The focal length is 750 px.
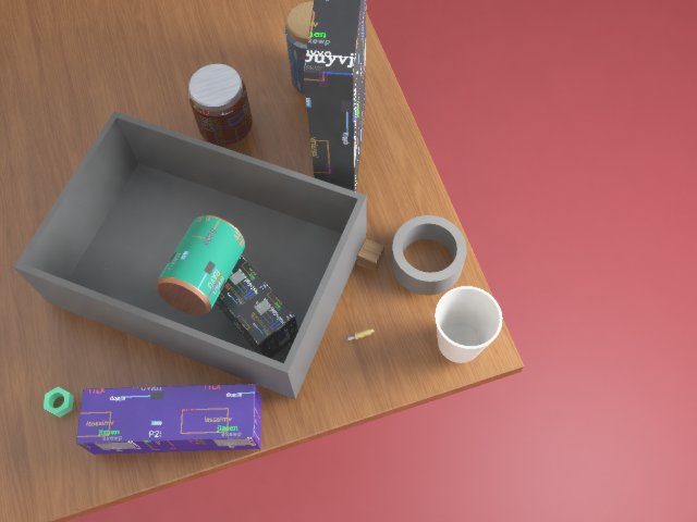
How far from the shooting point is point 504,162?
2.232m

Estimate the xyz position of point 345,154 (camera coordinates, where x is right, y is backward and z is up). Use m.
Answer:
(-0.004, -0.995, 0.140)

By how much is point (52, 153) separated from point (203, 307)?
1.440ft

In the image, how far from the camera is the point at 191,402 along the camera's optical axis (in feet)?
3.054

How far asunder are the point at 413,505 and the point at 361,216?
1.048 meters

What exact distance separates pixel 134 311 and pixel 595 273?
1.483m

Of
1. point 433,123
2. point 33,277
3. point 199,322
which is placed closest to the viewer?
point 33,277

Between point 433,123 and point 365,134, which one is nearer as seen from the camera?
point 365,134

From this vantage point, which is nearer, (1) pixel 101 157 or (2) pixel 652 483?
(1) pixel 101 157

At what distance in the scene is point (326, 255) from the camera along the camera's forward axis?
1.088 metres

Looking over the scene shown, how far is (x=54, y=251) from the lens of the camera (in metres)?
1.020

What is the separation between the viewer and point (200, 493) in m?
1.836

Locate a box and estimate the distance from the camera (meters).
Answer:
(170, 419), 0.922 meters

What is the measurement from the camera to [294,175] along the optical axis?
1.009m

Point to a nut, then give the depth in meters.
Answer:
(51,399), 0.995 meters

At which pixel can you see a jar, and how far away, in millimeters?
(220, 103), 1086 millimeters

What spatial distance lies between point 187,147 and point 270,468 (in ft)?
3.450

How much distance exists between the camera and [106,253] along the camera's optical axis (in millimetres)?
1093

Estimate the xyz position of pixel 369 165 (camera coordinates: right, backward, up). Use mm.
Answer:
(33, -1155, 146)

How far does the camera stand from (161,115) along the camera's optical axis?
1.201 metres
